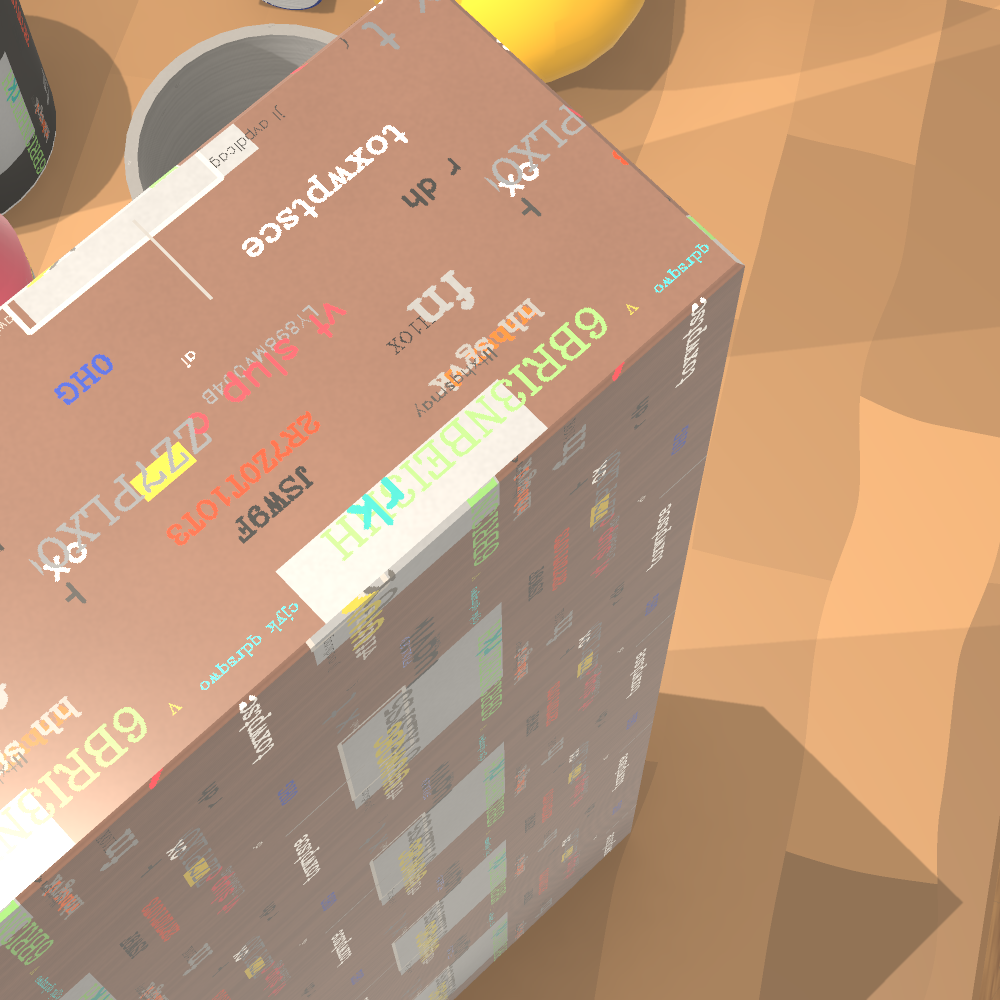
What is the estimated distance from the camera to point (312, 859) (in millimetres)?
349

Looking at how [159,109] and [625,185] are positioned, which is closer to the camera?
[625,185]

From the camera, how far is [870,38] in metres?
0.657

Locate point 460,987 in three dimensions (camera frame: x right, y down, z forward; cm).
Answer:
(-0.9, 11.5, 55.6)

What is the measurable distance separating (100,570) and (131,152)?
28.4cm

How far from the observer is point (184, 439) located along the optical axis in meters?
0.280

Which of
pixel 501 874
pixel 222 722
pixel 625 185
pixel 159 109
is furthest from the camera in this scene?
pixel 159 109

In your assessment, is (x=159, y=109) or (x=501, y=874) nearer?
(x=501, y=874)

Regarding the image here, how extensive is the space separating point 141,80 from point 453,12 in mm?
369

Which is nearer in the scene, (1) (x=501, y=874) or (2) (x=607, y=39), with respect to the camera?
(1) (x=501, y=874)

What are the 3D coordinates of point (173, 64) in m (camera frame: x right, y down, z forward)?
(-0.076, -0.101, 0.549)

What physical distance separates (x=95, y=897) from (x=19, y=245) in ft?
0.979

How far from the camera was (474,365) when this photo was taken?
0.283 metres

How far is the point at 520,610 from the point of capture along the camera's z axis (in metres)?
0.332

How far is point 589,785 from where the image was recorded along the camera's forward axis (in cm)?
48.3

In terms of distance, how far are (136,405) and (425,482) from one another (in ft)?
0.118

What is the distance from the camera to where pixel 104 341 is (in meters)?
0.285

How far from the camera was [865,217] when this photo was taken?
0.637 meters

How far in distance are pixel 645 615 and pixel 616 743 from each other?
7.7 cm

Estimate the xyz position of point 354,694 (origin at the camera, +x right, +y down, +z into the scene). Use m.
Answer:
(-0.018, 0.025, 0.300)

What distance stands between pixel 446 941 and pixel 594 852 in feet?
0.239

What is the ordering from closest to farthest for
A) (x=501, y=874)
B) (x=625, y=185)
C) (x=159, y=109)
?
(x=625, y=185)
(x=501, y=874)
(x=159, y=109)

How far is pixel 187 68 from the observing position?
1.807 ft
